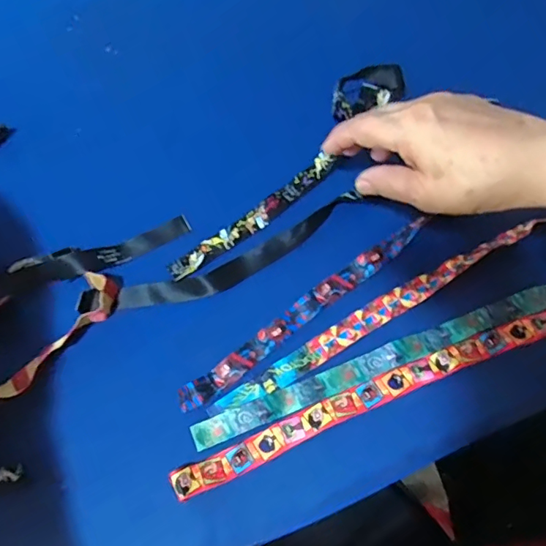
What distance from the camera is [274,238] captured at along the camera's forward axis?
441 mm

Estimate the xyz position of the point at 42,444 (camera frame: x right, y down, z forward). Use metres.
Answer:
(-0.172, 0.128, 0.381)

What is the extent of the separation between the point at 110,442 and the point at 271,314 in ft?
0.544

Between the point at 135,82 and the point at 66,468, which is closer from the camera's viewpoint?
the point at 66,468

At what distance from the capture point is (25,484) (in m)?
0.371

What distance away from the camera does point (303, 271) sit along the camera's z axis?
0.459 m

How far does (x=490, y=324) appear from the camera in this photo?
0.408m

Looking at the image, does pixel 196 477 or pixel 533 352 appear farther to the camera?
pixel 533 352

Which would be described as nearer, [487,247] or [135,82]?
[487,247]

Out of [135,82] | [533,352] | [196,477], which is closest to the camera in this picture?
[196,477]

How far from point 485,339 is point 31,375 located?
0.357 metres

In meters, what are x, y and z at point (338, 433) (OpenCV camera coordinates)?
(0.050, 0.122, 0.385)

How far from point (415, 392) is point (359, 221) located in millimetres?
156

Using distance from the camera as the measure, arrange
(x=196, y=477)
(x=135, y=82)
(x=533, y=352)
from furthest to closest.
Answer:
1. (x=135, y=82)
2. (x=533, y=352)
3. (x=196, y=477)

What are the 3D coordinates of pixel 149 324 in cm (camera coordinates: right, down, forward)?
(-10.3, 4.3, 42.7)

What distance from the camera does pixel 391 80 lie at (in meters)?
0.479

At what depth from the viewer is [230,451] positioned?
0.377 metres

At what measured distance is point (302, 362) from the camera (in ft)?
1.319

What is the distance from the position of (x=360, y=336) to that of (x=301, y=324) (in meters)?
0.048

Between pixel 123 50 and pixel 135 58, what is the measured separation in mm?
17

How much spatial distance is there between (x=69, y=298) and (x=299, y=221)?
0.680ft

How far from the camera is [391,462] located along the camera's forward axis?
1.285 feet

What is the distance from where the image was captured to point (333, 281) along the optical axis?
1.416 feet
